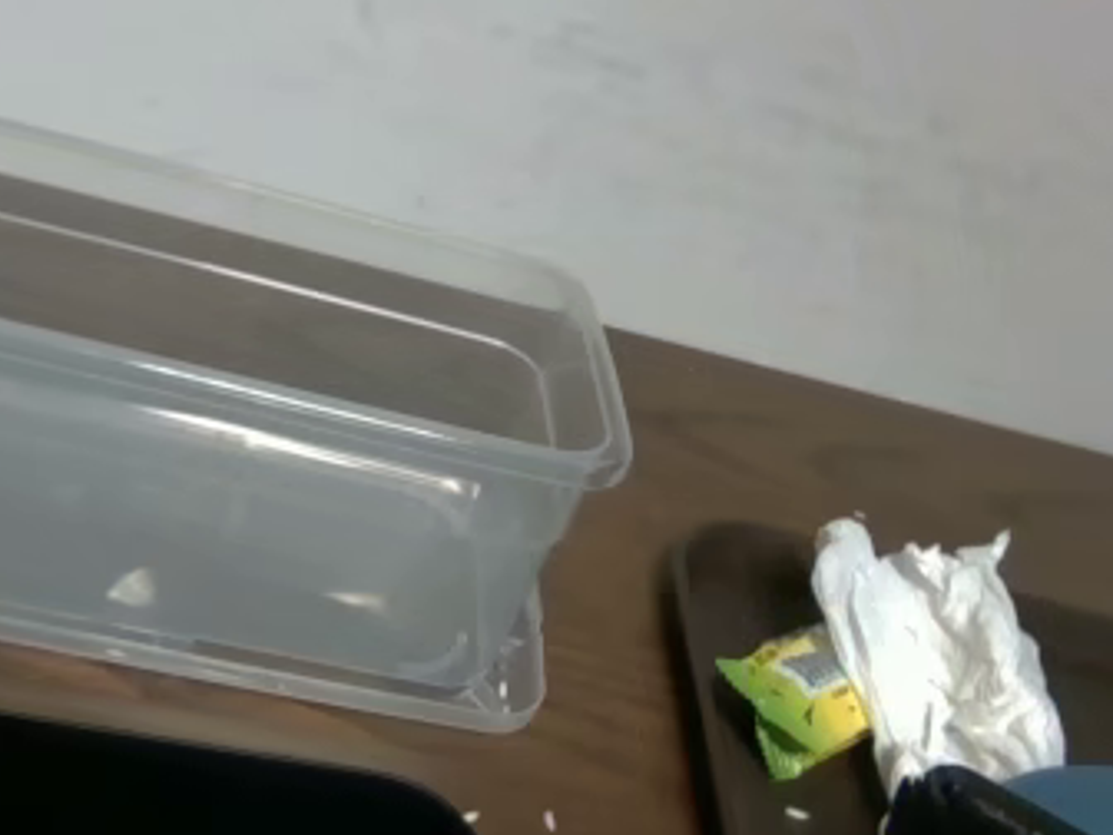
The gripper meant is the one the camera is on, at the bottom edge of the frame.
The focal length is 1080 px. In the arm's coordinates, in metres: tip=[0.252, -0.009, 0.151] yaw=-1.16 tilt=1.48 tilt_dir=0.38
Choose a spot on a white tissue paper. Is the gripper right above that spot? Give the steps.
White tissue paper: pixel (935, 651)
Spot straight below the gripper: below the image
Error right in the image ≈ 0.211 m
Error up in the image ≈ 0.207 m
Image right, in the arm's axes = (cos(yaw), sin(yaw)) = (cos(-1.16), sin(-1.16)) = (0.399, -0.917)
Image up, in the arm's axes = (-sin(yaw), cos(yaw)) = (0.917, 0.399)
Move = error right × image right + error up × image up = 0.211 × (0.399, -0.917) + 0.207 × (0.917, 0.399) = (0.274, -0.111) m
Target = tip + move = (0.252, -0.009) + (0.274, -0.111) = (0.526, -0.120) m
Length of the move = √(0.274² + (-0.111)²) = 0.296 m
Lined up (within 0.02 m)? 0.296 ≥ 0.02, so no
